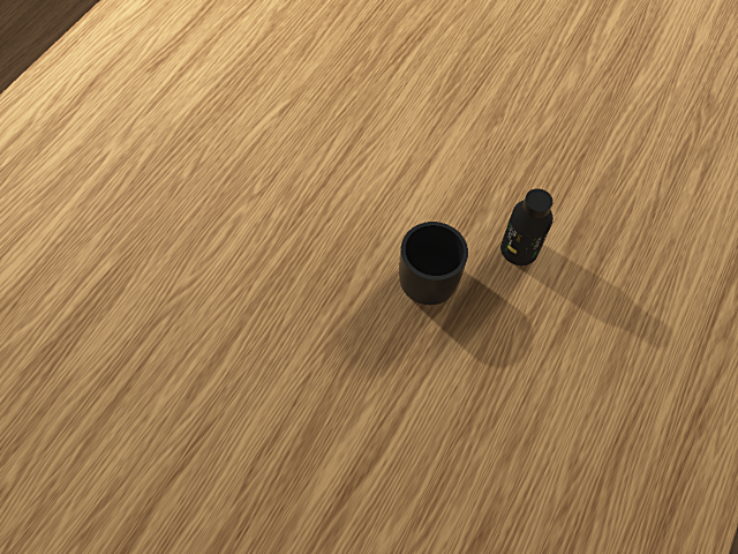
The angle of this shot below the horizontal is 62°.
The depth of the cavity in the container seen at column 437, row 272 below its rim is 2 in.
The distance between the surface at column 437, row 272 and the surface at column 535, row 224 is 5 in.
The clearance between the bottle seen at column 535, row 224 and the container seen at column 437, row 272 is 2 in.
